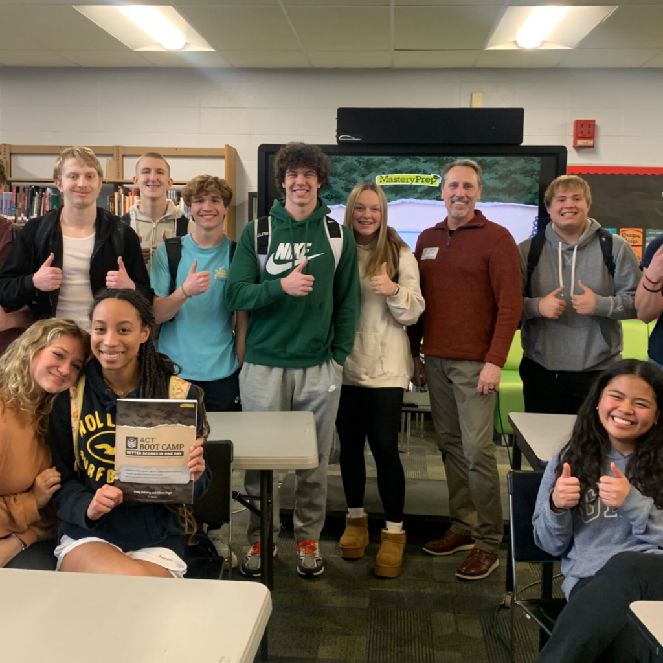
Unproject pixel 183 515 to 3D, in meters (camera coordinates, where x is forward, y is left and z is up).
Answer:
(1.56, 0.38, -0.47)

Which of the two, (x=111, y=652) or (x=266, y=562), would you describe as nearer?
(x=111, y=652)

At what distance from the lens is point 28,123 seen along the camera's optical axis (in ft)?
17.5

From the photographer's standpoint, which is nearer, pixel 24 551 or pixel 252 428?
pixel 24 551

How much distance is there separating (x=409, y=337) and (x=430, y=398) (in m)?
0.27

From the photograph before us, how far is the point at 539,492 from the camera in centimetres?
160

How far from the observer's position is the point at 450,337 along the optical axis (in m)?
2.42

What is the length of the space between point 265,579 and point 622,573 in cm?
107

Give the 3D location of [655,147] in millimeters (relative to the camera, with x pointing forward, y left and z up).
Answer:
(5047, -2672, 1513)

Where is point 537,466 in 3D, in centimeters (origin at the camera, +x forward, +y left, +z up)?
(184, -62, -41)

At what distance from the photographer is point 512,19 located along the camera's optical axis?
4035 millimetres

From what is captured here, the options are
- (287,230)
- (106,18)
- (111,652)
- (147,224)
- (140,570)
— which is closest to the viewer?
(111,652)

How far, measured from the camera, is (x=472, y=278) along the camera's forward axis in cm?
239

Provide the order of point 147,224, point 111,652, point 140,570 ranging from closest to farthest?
1. point 111,652
2. point 140,570
3. point 147,224

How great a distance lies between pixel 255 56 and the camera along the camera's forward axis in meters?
4.78

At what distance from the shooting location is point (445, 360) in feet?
8.06

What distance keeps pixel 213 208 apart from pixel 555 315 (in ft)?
4.47

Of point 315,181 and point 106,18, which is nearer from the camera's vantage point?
point 315,181

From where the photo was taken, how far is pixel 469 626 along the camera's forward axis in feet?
7.00

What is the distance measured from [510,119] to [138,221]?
1.87 meters

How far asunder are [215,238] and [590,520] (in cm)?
165

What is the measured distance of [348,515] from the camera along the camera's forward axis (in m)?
2.62

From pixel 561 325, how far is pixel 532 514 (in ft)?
3.27
